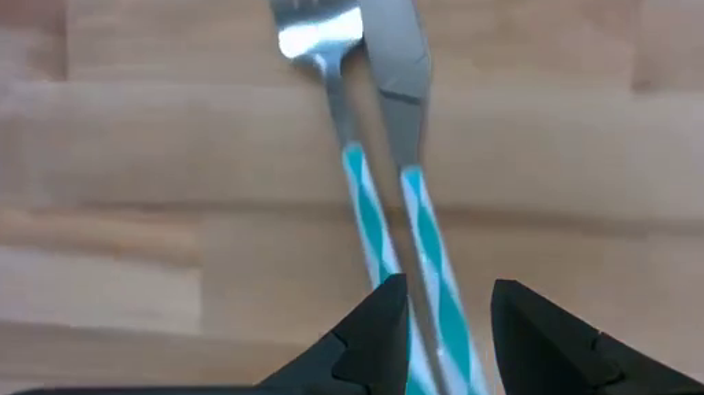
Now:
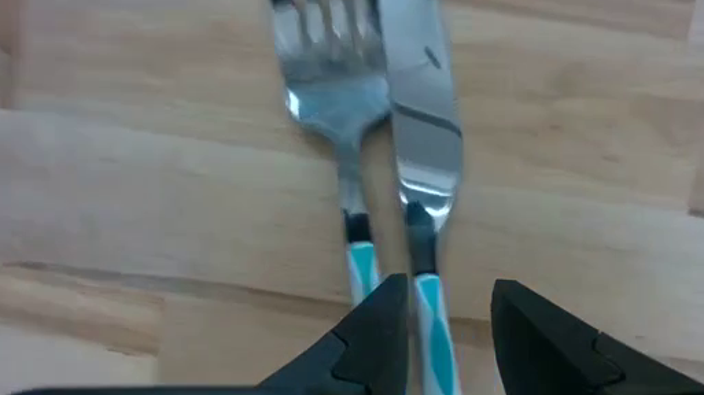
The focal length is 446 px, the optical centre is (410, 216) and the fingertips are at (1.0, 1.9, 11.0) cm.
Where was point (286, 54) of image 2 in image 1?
out of view
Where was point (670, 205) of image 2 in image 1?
[614, 85]
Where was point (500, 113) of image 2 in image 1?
[458, 25]
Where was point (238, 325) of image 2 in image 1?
[262, 235]
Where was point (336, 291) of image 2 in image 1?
[338, 194]
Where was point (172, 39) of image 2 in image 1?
[184, 0]
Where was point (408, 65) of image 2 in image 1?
out of view
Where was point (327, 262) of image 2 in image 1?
[327, 172]
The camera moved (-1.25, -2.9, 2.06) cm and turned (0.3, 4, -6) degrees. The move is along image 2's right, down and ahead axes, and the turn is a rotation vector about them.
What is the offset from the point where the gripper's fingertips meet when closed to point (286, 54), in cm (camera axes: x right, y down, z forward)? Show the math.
In image 1: out of view, so can't triangulate
Depth by eye ≈ 11.3 cm
Right of the camera = (x − centre x) × depth / focal length = (286 − 410) × 11.3 / 446 = -3.1 cm
Down from the camera = (y − centre y) × depth / focal length = (54 − 216) × 11.3 / 446 = -4.1 cm
Offset = (right, down, depth) − fingertips = (-3.1, -4.1, 11.3) − (1.0, 1.9, 11.0) = (-4.1, -6.0, 0.3) cm
Between the fingers? no
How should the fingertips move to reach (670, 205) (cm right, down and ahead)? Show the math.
In image 1: (614, 85)
Lens distortion: small
With the camera's turn undone = (614, 85) rotated by (-0.3, -4, 6) degrees = (589, 111)
Disparity in y = 111 − 205 = -94 px
Pixels from centre = 111 − 216 = -105 px
Depth = (focal length × move down − pixels from centre × move ahead) / disparity = (446 × (-2.9) − (-105) × 2.06) / (-94) = (-1293.4 − (-216.3)) / (-94) = -1077.1 / (-94) = 11.5 cm
Right of the camera = (x − centre x) × depth / focal length = (670 − 410) × 11.5 / 446 = 6.7 cm
Down from the camera = (y − centre y) × depth / focal length = (205 − 216) × 11.5 / 446 = -0.3 cm
Offset = (right, down, depth) − fingertips = (6.7, -0.3, 11.5) − (1.0, 1.9, 11.0) = (5.7, -2.2, 0.5) cm
Between the fingers? no
